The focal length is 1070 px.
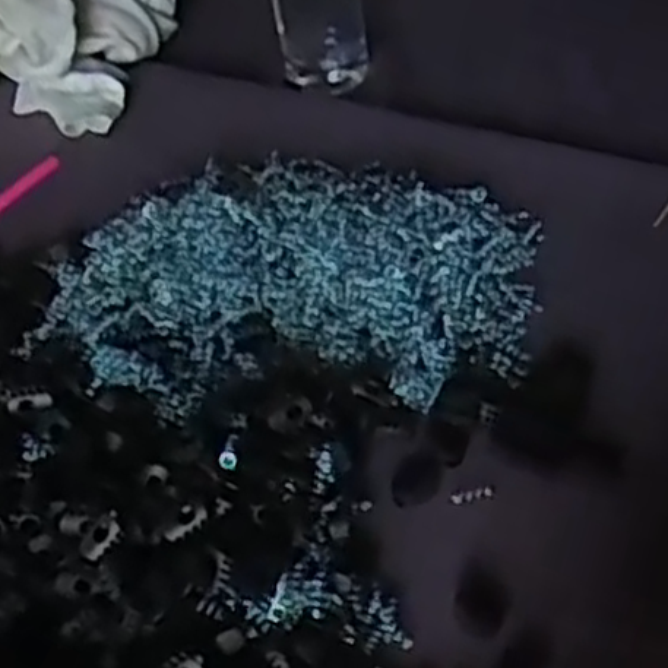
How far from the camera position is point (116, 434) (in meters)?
0.50

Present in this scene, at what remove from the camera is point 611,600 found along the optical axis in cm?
45.3

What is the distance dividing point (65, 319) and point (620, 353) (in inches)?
13.81

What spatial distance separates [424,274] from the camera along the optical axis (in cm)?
57.0

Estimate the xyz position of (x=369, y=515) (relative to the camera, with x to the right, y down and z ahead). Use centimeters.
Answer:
(1.6, 8.2, 48.5)

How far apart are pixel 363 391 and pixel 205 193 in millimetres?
166

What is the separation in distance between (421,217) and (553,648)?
252 mm

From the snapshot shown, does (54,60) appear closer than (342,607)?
No

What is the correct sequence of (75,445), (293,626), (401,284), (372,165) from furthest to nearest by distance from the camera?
(372,165)
(401,284)
(75,445)
(293,626)

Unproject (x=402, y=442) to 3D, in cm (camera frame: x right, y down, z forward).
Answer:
(3.3, 5.1, 50.7)

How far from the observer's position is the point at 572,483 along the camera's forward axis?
48.8cm

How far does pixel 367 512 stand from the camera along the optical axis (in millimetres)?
486

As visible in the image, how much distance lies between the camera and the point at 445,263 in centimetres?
58.1

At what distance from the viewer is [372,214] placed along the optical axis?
0.59 m

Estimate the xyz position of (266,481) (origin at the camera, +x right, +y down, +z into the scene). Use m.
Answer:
(-0.030, 0.066, 0.480)

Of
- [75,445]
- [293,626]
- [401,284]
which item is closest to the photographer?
[293,626]

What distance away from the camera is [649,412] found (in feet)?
2.37

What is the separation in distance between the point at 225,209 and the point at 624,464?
261mm

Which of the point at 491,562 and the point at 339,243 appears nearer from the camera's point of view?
the point at 491,562

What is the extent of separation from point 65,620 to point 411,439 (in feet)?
0.58

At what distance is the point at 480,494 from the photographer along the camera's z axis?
0.49 meters

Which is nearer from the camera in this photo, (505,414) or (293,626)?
(293,626)

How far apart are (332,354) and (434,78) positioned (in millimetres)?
265
